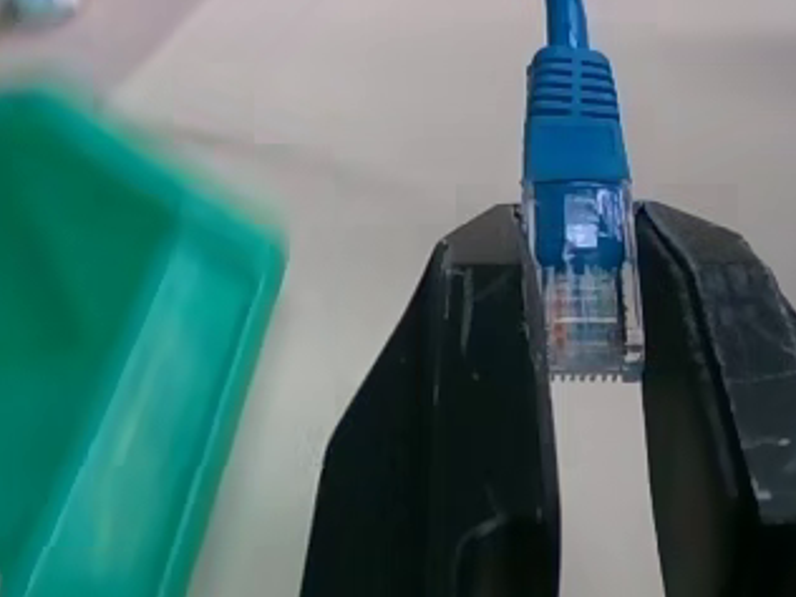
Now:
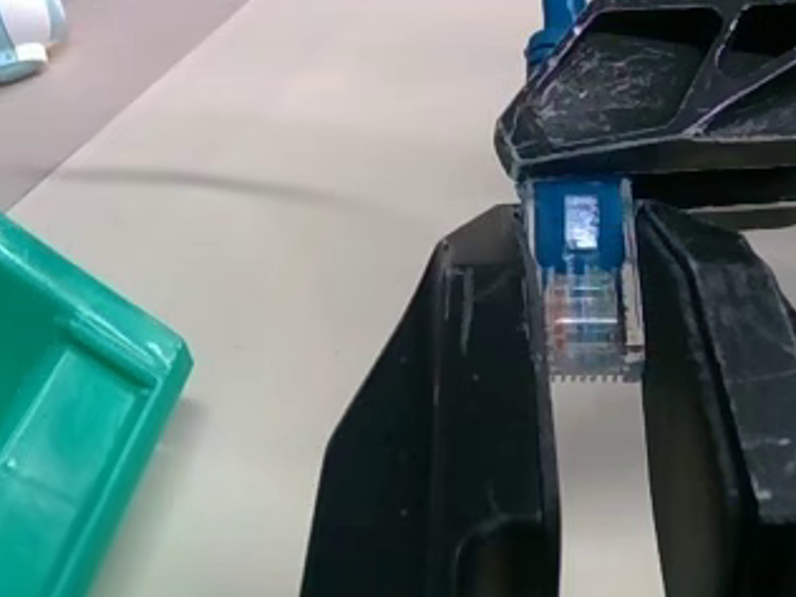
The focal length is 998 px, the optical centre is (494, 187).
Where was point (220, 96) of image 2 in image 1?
[257, 30]
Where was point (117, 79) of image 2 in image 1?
[151, 17]
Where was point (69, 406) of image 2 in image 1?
[193, 299]
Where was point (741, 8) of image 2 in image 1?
moved
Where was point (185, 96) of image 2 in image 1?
[222, 31]
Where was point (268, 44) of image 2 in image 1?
out of view
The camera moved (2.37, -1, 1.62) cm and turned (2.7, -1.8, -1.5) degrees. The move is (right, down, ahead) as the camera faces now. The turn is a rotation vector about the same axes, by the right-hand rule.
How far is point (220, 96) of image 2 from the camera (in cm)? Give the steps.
Same point in image 1: (257, 30)
Lens distortion: small
Corrected for the turn = (257, 30) rotated by (-2.7, 1.8, 1.5) degrees = (295, 73)
Shift in x = 295 − 220 = 75 px
Pixels from centre = 295 − 494 = -199 px
Depth = (focal length × move right − pixels from centre × move ahead) ÷ shift = (998 × 2.37 − (-199) × 1.62) ÷ 75 = (2365.26 − (-322.38)) ÷ 75 = 2687.64 ÷ 75 = 35.8 cm
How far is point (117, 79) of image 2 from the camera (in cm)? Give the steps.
Same point in image 1: (151, 17)
Lens distortion: small
Corrected for the turn = (151, 17) rotated by (-2.7, 1.8, 1.5) degrees = (192, 58)
Shift in x = 192 − 117 = 75 px
Pixels from centre = 192 − 494 = -302 px
Depth = (focal length × move right − pixels from centre × move ahead) ÷ shift = (998 × 2.37 − (-302) × 1.62) ÷ 75 = (2365.26 − (-489.24)) ÷ 75 = 2854.5 ÷ 75 = 38.1 cm
